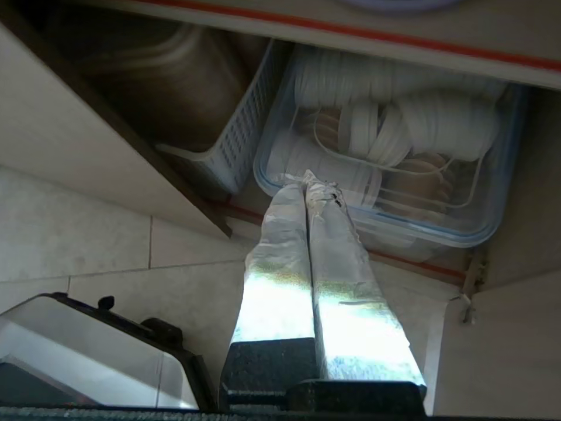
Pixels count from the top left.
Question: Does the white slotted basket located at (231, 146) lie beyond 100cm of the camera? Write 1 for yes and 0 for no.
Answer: 0

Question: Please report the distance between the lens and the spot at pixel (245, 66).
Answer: 57.6cm

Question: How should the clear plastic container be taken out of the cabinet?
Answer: Grip it by its rim and slide it out slowly, keeping it level so nothing spills out.

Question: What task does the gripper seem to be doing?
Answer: Reaching into a cabinet for stored items

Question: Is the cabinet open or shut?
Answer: Open

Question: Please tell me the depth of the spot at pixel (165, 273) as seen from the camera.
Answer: 79.7cm

